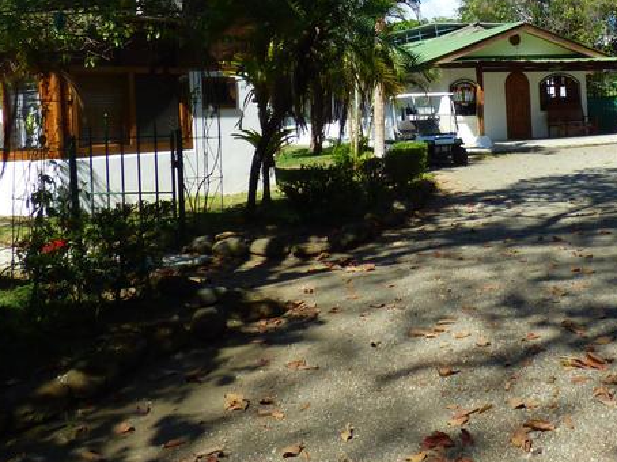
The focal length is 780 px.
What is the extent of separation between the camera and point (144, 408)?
185 inches

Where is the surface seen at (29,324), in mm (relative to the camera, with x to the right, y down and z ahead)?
(-1647, 530, 5297)

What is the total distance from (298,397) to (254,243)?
4.18 metres

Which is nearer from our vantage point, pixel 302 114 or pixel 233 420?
pixel 233 420

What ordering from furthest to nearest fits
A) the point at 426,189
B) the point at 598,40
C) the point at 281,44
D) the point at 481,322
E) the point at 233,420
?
1. the point at 598,40
2. the point at 426,189
3. the point at 281,44
4. the point at 481,322
5. the point at 233,420

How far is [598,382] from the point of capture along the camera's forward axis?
4159 millimetres

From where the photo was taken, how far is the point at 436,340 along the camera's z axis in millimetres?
5247

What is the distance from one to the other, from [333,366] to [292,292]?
2.04 meters

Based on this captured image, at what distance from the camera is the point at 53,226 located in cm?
616

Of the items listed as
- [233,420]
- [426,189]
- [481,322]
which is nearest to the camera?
[233,420]

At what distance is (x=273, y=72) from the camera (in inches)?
401

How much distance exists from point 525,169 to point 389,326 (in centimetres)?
1282

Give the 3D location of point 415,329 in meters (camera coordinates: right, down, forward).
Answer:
(0.76, 0.68, 5.54)

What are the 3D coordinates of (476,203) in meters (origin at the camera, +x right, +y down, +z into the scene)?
(2.66, -0.43, 12.23)

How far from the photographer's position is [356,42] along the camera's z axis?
10.5 m

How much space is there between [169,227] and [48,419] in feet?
13.2

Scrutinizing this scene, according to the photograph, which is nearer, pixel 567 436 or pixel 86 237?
pixel 567 436

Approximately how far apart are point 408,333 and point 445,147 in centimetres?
1557

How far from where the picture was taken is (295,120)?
36.7ft

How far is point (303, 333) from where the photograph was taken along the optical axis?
5760 millimetres

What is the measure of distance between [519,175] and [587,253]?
29.2 feet

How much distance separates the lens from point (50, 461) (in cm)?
419

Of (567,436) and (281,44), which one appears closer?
(567,436)
